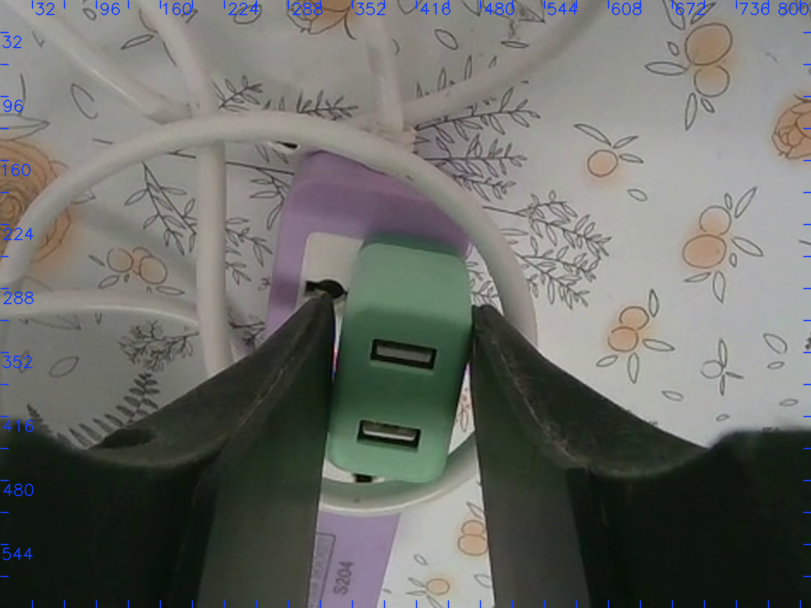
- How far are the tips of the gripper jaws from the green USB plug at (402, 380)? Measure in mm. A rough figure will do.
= 20
